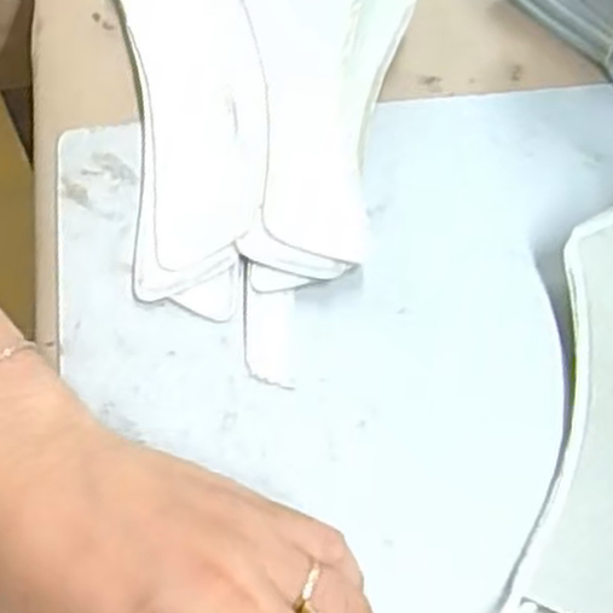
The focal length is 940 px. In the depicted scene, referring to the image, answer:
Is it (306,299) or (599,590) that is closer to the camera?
(599,590)

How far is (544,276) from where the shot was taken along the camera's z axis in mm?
372

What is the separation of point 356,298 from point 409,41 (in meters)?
0.123

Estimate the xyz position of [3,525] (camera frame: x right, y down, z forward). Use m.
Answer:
(-0.085, 0.061, 0.263)

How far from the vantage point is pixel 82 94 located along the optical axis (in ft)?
1.293

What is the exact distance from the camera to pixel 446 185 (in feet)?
1.266

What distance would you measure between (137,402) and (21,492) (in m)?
0.082

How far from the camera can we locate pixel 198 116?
1.259 ft

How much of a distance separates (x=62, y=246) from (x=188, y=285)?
0.176 ft

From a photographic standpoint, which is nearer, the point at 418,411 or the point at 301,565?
the point at 301,565

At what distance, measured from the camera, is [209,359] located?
35.1cm

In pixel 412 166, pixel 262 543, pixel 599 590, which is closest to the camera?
pixel 262 543

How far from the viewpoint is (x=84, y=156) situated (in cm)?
37.8

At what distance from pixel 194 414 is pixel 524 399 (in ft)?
0.395

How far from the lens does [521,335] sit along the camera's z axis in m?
0.362

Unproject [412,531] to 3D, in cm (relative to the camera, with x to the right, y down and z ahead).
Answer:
(3.7, 7.8, 33.5)

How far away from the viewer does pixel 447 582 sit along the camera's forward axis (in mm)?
329

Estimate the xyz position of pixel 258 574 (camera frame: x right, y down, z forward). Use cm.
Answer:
(-1.4, 7.4, 26.6)

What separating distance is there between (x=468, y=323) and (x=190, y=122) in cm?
13.8

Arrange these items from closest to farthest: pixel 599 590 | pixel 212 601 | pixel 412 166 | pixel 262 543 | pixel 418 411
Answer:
pixel 212 601, pixel 262 543, pixel 599 590, pixel 418 411, pixel 412 166

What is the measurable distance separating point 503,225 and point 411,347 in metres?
0.066

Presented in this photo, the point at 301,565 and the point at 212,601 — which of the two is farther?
the point at 301,565

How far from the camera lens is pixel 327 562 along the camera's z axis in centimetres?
28.8
